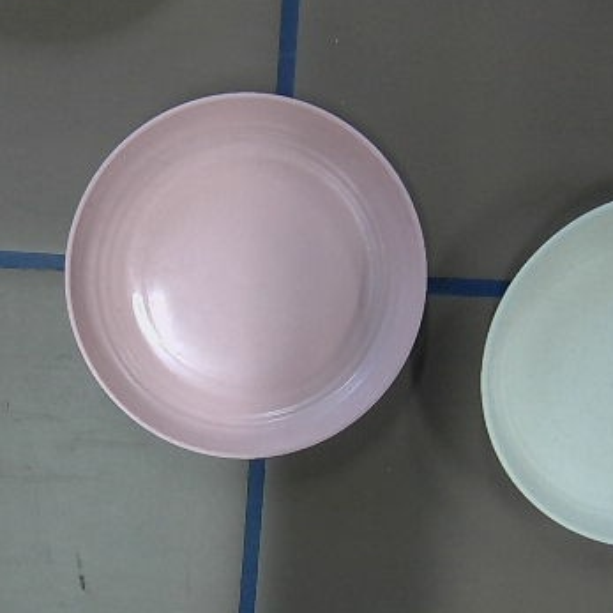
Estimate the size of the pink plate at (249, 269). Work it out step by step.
True size ≈ 20.6 cm
Edges: (245, 94), (245, 456)
Size in the image = 456 − 94 = 362 px
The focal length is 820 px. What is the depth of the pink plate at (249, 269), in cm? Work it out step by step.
Depth = focal length × true size / size in the image = 820 × 20.6 / 362 = 46.7 cm
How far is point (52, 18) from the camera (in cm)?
46.2
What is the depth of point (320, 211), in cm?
47.2
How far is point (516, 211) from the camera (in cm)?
47.0
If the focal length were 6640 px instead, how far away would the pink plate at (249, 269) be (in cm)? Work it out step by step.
Depth = focal length × true size / size in the image = 6640 × 20.6 / 362 = 377.9 cm
